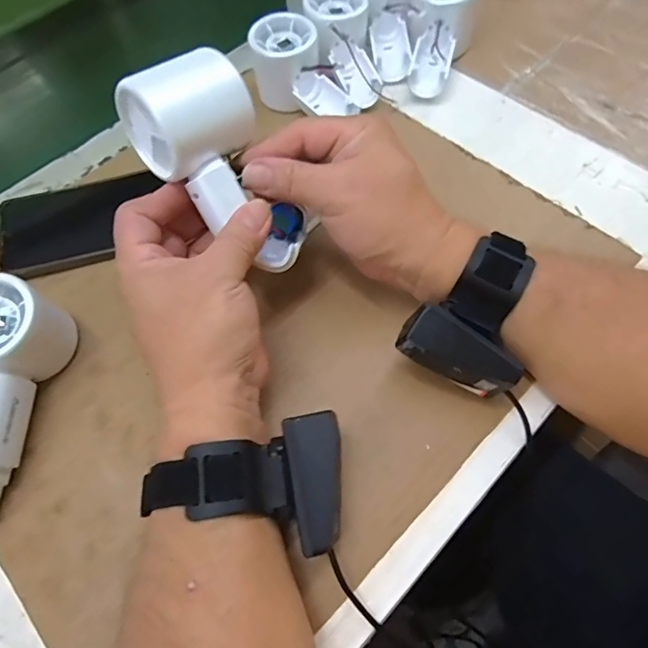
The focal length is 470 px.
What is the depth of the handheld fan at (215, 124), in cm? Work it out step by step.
Edge pixels: (165, 61), (274, 273)
True span ~ 14.7 cm
Apparent span = sqrt((274 - 165)**2 + (273 - 61)**2) = 238 px
Distance from the camera = focal length * true span / apparent span = 470 * 14.7 / 238 = 29.0 cm
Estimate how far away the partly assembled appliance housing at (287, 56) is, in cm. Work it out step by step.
Edge pixels: (282, 11), (282, 113)
True span ~ 8.8 cm
Apparent span = 113 - 11 = 102 px
Distance from the camera = focal length * true span / apparent span = 470 * 8.8 / 102 = 40.5 cm
